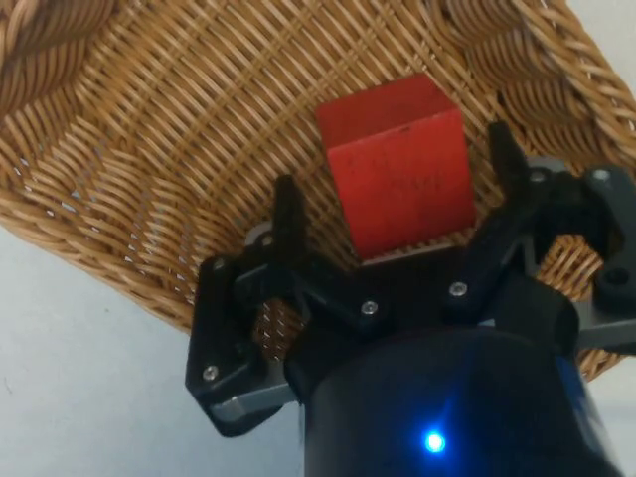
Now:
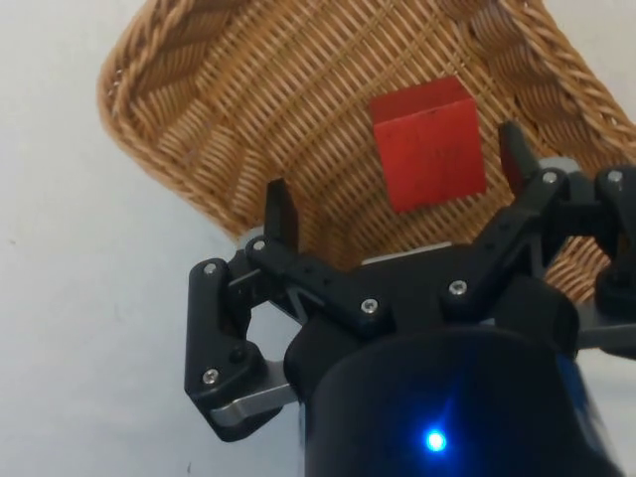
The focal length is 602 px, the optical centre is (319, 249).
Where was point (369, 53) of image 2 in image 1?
[311, 45]
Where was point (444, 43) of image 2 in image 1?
[409, 29]
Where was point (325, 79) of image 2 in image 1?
[255, 82]
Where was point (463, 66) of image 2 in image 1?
[434, 58]
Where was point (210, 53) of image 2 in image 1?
[92, 53]
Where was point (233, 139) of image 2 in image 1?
[135, 167]
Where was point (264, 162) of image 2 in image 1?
[182, 194]
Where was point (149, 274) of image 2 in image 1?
[42, 337]
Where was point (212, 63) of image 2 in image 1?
[96, 66]
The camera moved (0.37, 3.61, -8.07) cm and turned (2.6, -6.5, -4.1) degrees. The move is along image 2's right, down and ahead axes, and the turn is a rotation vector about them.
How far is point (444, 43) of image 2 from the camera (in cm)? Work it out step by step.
Match in image 1: (409, 29)
Lens distortion: small
With the camera's turn undone = (409, 29) rotated by (-2.6, 6.5, 4.1) degrees = (493, 64)
Parallax in x = 493 - 444 = 49 px
Pixels from centre = 493 - 319 = 174 px
Depth = (focal length · move right - pixels from centre · move ahead) / parallax = (602 · 0.37 - 174 · (-8.07)) / 49 = (222.74 - (-1404.18)) / 49 = 1626.92 / 49 = 33.2 cm
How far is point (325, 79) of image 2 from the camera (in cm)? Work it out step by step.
Match in image 1: (255, 82)
Lens distortion: small
With the camera's turn undone = (255, 82) rotated by (-2.6, 6.5, 4.1) degrees = (335, 110)
Parallax in y = 110 - 79 = 31 px
Pixels from centre = 110 - 249 = -139 px
Depth = (focal length · move down - pixels from centre · move ahead) / parallax = (602 · 3.61 - (-139) · (-8.07)) / 31 = (2173.22 - 1121.73) / 31 = 1051.49 / 31 = 33.9 cm
